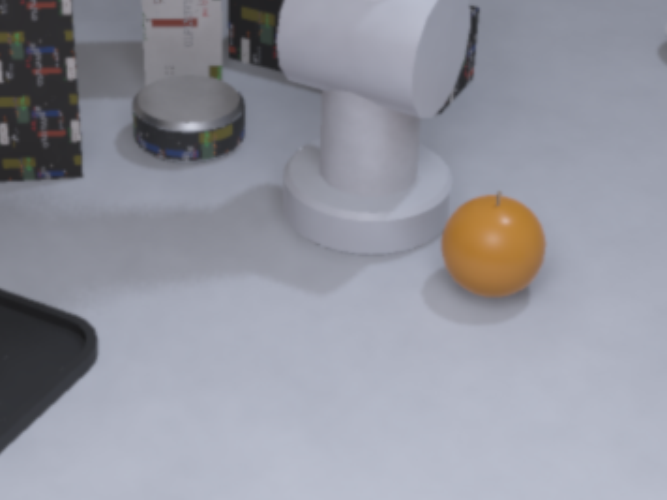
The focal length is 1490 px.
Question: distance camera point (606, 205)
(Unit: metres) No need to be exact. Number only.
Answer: 1.10

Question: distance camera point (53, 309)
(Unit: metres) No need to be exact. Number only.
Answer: 0.95

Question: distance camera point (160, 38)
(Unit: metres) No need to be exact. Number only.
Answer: 1.20

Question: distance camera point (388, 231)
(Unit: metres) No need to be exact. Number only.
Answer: 1.02

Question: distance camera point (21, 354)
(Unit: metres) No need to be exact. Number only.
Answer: 0.92

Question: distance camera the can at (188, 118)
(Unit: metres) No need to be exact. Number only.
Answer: 1.11

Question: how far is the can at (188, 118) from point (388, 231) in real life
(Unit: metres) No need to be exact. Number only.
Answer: 0.19

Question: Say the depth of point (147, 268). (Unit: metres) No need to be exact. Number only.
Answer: 1.01

